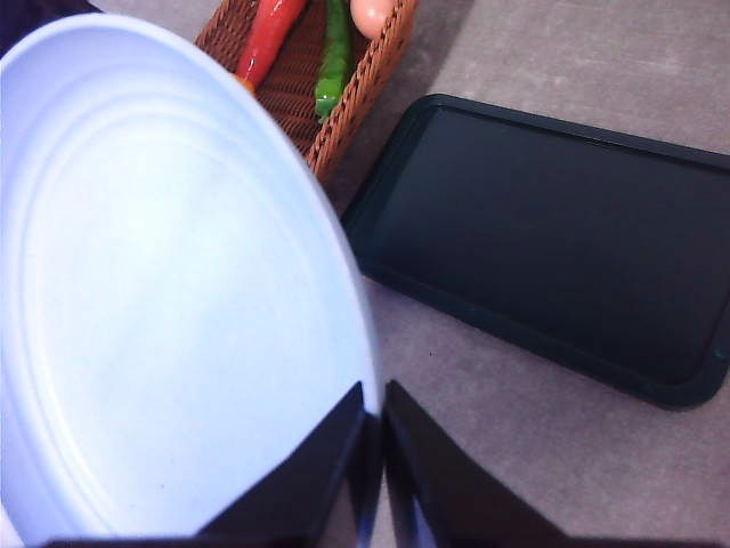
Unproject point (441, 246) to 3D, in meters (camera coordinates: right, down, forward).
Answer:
(0.049, -0.019, 0.369)

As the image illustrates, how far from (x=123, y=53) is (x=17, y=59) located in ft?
0.135

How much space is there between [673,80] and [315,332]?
0.346 meters

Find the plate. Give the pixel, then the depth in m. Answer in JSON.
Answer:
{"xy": [149, 297], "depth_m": 0.187}

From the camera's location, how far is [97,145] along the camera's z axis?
0.602 feet

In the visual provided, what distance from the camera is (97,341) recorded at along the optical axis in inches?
7.96

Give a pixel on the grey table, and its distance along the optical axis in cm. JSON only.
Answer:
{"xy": [570, 47], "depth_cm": 40.6}

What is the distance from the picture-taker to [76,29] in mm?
152

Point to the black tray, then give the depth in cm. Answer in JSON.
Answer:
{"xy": [548, 240], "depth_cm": 34.3}

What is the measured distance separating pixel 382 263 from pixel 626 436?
0.622ft

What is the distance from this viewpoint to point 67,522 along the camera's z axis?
20.3 centimetres

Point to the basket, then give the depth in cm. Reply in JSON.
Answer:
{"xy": [365, 86], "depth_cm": 38.8}

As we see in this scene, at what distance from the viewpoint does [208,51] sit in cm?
48.0

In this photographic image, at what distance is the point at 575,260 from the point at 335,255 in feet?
0.858

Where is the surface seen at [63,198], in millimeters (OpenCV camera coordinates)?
(-118, -28, 196)

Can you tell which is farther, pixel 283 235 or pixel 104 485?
pixel 104 485

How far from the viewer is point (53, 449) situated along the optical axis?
0.212 meters

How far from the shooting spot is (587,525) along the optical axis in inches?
10.76

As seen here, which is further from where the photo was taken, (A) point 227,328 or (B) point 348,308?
(A) point 227,328

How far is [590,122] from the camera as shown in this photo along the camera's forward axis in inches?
14.62

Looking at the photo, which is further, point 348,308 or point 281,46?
point 281,46
